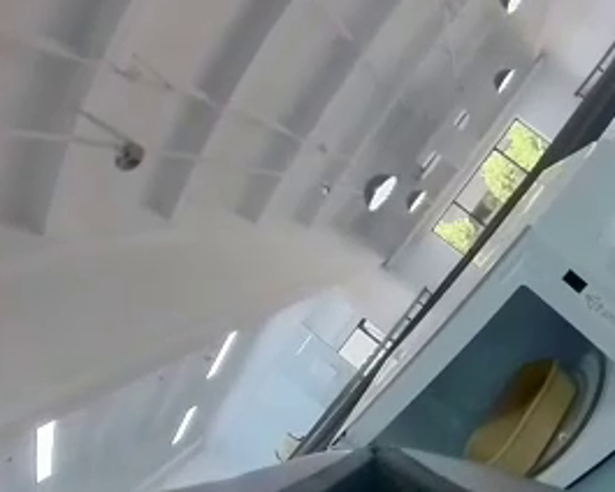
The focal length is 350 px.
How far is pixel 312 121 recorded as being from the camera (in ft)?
15.28

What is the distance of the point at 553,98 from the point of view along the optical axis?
4.59m

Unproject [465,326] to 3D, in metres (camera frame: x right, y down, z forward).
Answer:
(0.156, 0.079, 0.318)

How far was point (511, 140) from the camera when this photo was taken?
5.06 metres

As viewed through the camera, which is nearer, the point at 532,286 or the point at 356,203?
the point at 532,286

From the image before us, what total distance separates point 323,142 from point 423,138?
5.717ft

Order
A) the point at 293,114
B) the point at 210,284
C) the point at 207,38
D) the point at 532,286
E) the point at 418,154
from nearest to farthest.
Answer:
the point at 532,286 < the point at 207,38 < the point at 210,284 < the point at 293,114 < the point at 418,154

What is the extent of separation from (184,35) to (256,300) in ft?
9.06

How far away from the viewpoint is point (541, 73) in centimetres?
474.5

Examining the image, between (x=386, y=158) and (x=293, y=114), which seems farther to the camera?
(x=386, y=158)

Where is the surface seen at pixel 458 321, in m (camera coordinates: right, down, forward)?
(0.149, 0.075, 0.320)

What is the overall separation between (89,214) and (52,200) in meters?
0.69

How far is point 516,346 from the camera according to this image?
0.50 metres

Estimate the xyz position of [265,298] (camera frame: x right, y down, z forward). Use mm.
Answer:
(-502, 614, 4167)

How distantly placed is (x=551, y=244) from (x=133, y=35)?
3.21 metres

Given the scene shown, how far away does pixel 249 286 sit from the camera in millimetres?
4199

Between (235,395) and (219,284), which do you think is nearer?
(219,284)

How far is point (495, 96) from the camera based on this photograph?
5.11 m

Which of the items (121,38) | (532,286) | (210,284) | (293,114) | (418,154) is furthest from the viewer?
(418,154)

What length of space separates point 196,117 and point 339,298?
3352 mm

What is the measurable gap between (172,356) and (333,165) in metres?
4.07

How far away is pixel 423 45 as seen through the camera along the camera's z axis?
5093 mm

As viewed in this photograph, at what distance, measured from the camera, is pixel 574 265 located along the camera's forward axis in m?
0.26
